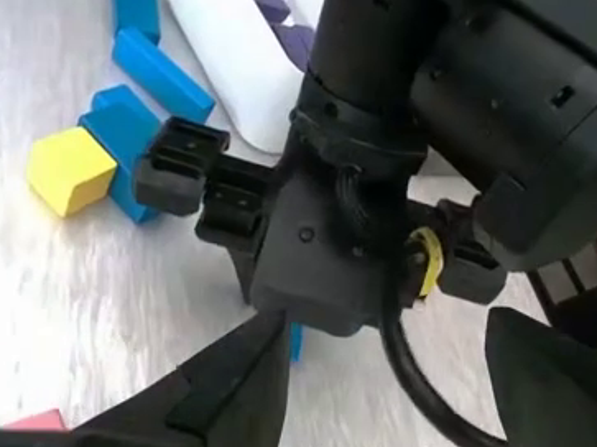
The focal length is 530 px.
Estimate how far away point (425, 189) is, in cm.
47.6
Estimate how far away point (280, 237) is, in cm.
19.4
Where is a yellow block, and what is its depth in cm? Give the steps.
Position in the image: (71, 165)
Edges: (39, 140), (98, 199)
Apparent size = √((98 - 39)² + (199 - 140)²) = 83 px
Actual size ≈ 4.1 cm
Distance from the camera = focal length × actual size / apparent size = 530 × 4.1 / 83 = 26.2 cm
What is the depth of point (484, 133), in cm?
14.7
